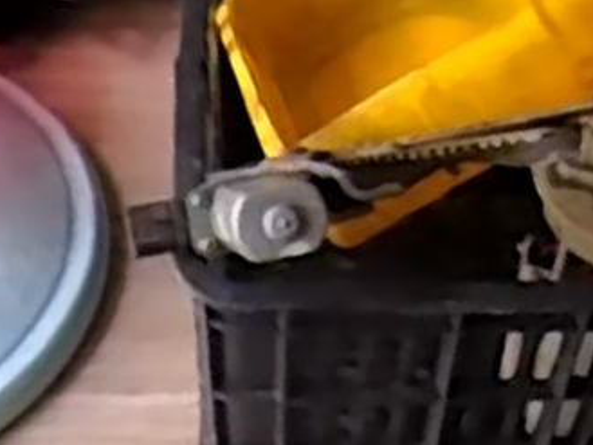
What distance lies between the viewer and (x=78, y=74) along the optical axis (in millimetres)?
1173

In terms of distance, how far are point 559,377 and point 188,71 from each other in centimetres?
24.6

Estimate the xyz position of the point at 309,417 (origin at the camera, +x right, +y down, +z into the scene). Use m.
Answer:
(0.007, 0.099, 0.719)

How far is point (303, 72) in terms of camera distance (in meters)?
0.897

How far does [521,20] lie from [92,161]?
17.09 inches

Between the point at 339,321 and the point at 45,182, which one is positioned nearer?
the point at 339,321

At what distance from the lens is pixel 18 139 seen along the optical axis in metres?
1.042

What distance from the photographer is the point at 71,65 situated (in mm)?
1176

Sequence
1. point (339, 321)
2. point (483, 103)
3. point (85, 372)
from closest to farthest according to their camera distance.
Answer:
point (339, 321) < point (483, 103) < point (85, 372)

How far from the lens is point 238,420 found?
2.362 ft

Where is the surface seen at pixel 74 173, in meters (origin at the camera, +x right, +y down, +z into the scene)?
(-0.159, -0.035, 1.029)

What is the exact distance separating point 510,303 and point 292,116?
0.306 metres

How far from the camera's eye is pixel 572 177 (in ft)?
2.496

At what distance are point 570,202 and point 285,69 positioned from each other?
23.0 cm

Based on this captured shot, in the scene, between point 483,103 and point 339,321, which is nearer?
point 339,321

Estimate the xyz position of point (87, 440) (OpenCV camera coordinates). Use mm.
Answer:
(-134, 140, 917)

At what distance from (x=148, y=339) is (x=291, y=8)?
246 millimetres

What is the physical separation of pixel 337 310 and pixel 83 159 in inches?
17.73

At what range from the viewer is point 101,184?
1035 millimetres

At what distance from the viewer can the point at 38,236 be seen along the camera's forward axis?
3.216ft

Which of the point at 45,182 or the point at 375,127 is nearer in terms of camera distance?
the point at 375,127

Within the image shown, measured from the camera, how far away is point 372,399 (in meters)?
0.704

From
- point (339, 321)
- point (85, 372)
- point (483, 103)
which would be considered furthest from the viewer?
point (85, 372)
